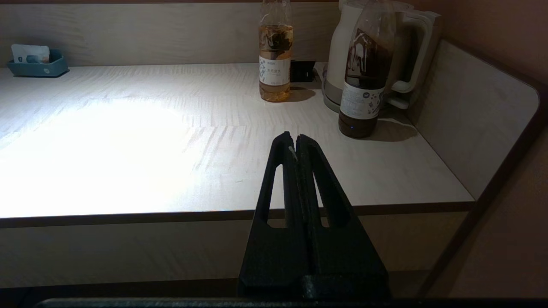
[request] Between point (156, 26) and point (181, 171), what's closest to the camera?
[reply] Point (181, 171)
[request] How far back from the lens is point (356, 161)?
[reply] 433 mm
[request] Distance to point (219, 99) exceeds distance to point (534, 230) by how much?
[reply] 273 mm
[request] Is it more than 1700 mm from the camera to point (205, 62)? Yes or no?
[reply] No
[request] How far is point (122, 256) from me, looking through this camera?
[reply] 395 mm
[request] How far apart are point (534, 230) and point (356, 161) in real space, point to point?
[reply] 221 mm
